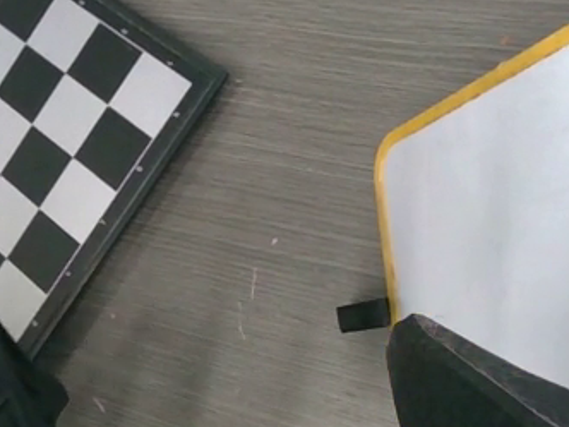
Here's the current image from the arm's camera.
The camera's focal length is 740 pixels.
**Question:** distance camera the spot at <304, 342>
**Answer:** 38.4 cm.

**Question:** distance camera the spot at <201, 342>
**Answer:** 39.9 cm.

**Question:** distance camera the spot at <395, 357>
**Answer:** 15.1 cm.

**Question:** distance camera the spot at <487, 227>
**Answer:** 29.1 cm.

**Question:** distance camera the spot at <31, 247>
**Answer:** 41.0 cm.

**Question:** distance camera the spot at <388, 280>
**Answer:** 35.6 cm.

